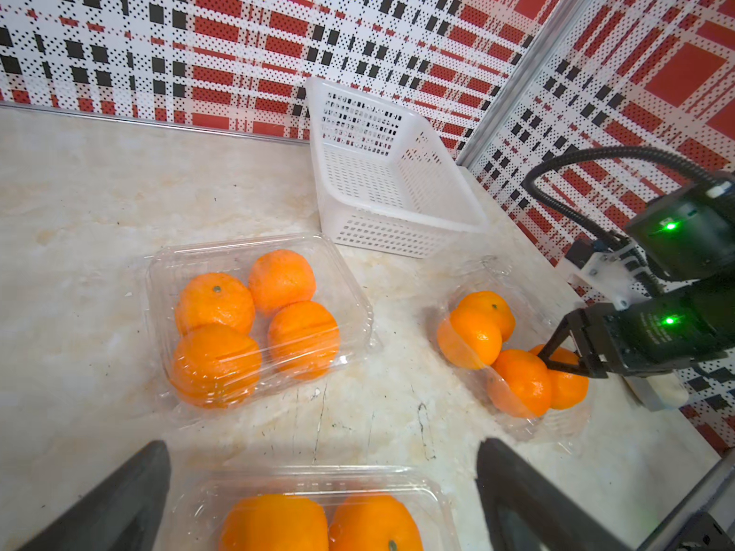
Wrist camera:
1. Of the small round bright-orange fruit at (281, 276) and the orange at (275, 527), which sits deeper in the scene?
small round bright-orange fruit
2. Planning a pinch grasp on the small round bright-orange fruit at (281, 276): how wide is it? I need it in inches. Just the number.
2.8
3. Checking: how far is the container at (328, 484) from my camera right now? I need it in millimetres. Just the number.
287
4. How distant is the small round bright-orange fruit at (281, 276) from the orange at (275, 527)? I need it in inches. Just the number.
7.8
